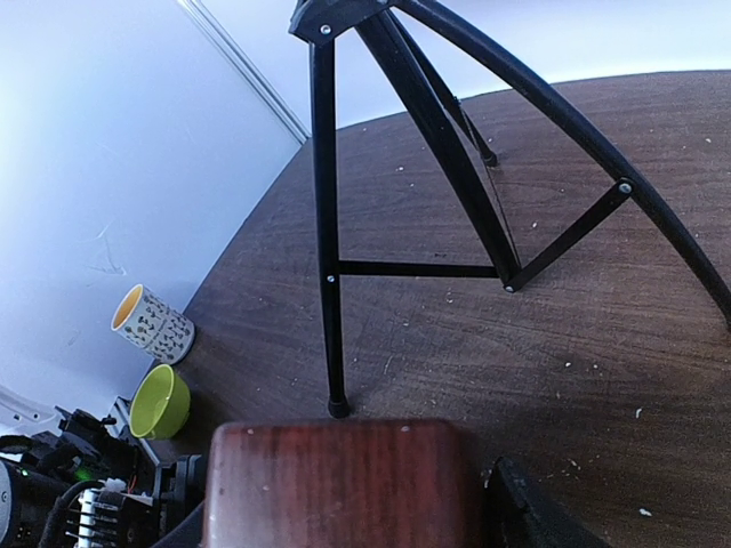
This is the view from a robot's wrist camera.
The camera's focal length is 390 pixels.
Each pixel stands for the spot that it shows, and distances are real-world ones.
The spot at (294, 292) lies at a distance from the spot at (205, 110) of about 50 cm.
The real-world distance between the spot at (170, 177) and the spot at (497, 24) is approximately 65 cm.
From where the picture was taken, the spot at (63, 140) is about 52 cm away.
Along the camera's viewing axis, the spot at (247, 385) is 45 cm out.
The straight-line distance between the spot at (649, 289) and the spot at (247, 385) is 44 cm.
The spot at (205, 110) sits 73 cm from the camera.
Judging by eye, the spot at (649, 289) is 25 cm from the camera.
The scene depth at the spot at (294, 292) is 51 cm.
